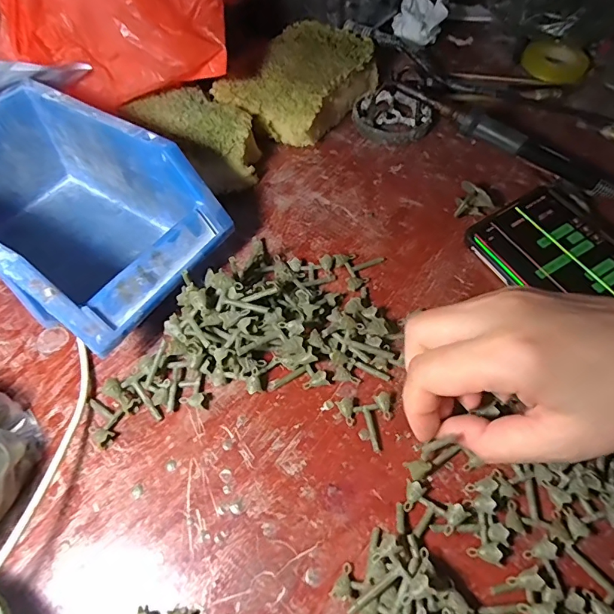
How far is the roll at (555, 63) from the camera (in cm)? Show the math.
Opposite edges: (522, 52), (586, 73)
Real size ≈ 6.7 cm
Size in pixels = √((586 − 522)² + (73 − 52)²) = 67 px
Focal length ≈ 440 px
Distance from the camera = focal length × real size ÷ size in pixels = 440 × 6.7 ÷ 67 = 44.0 cm
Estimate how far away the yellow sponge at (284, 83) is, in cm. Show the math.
Opposite edges: (258, 123), (370, 38)
Real size ≈ 12.8 cm
Size in pixels = √((370 − 258)² + (123 − 38)²) = 141 px
Distance from the camera = focal length × real size ÷ size in pixels = 440 × 12.8 ÷ 141 = 39.9 cm
